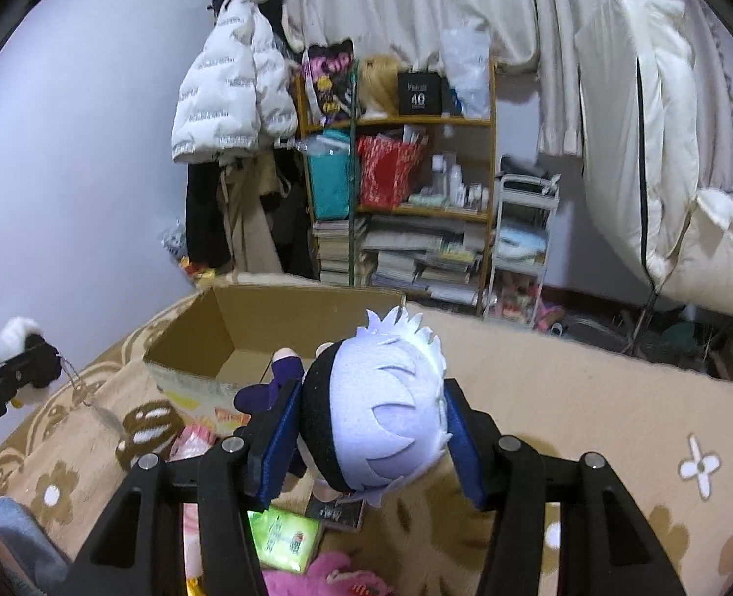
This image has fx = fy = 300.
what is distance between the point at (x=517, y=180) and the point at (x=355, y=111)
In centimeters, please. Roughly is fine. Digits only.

59

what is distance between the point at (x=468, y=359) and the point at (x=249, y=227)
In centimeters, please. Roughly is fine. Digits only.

105

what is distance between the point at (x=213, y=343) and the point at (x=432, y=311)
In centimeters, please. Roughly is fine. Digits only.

34

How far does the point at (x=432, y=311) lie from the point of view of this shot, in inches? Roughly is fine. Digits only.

19

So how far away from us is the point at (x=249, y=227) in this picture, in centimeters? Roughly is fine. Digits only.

115

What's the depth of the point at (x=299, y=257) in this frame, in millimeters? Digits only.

1309

